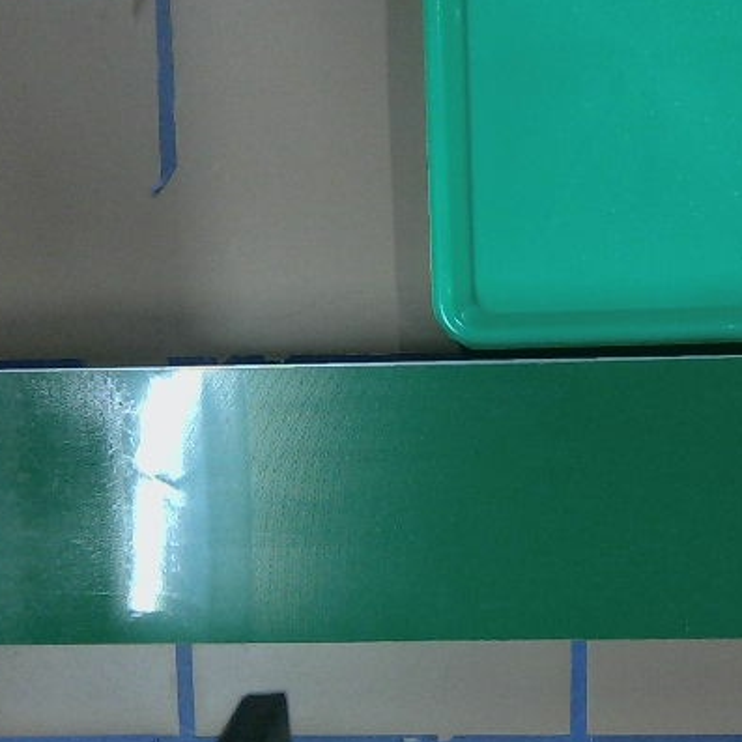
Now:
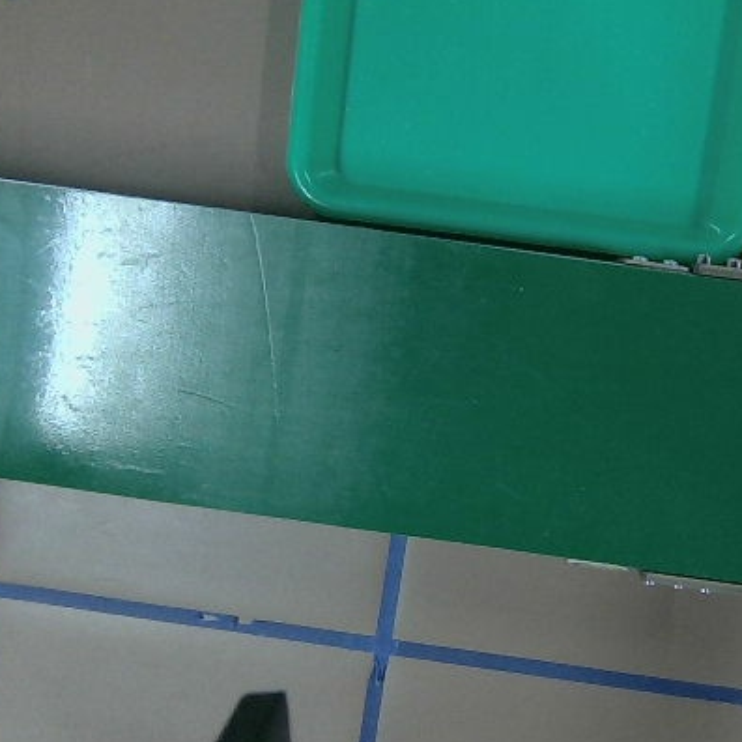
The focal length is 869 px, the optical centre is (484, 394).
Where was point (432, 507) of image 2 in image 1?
[626, 608]
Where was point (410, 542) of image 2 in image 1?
[590, 646]
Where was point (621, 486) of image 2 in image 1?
out of view
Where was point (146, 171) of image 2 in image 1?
[298, 332]
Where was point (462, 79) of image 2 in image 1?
[578, 205]
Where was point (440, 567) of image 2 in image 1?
[622, 659]
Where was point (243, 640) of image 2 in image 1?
out of view
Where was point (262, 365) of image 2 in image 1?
[449, 500]
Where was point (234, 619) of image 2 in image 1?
[434, 738]
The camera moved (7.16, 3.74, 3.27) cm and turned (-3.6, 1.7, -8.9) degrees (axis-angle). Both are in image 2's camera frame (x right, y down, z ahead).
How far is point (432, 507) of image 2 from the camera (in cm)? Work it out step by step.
Same point in image 1: (626, 608)
Lens distortion: small
With the camera's turn undone = (626, 608) rotated by (3.6, -1.7, 8.9) degrees = (568, 567)
Shift in x = 568 - 432 = 136 px
Pixels from centre = 568 - 484 = 84 px
Depth = (focal length * move right - pixels from centre * move ahead) / shift = (869 * 7.16 - 84 * 3.27) / 136 = (6222.04 - 274.68) / 136 = 5947.36 / 136 = 43.7 cm
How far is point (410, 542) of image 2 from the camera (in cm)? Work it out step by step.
Same point in image 1: (590, 646)
Lens distortion: small
With the camera's turn undone = (590, 646) rotated by (3.6, -1.7, 8.9) degrees = (527, 598)
Shift in x = 527 - 410 = 117 px
Pixels from centre = 527 - 484 = 43 px
Depth = (focal length * move right - pixels from centre * move ahead) / shift = (869 * 7.16 - 43 * 3.27) / 117 = (6222.04 - 140.61) / 117 = 6081.43 / 117 = 52.0 cm
